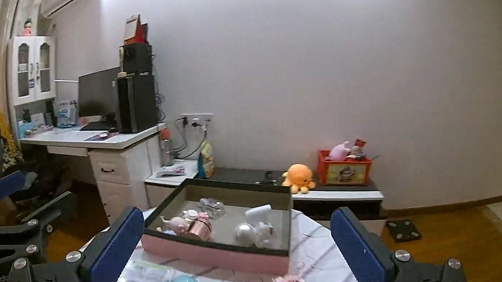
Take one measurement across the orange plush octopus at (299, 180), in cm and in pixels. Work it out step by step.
Actual span ≈ 17.3 cm
Opposite edges: (288, 169), (309, 190)
Apparent span = √((309 - 288)² + (190 - 169)²) = 30 px
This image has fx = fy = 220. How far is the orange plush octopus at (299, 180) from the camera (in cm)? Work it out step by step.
Distance = focal length · actual span / apparent span = 220 · 17.3 / 30 = 126.9 cm
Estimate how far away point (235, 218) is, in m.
0.499
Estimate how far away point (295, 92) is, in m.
1.384
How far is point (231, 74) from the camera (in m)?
1.431
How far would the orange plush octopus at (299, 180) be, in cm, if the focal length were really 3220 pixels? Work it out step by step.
Distance = focal length · actual span / apparent span = 3220 · 17.3 / 30 = 1856.9 cm
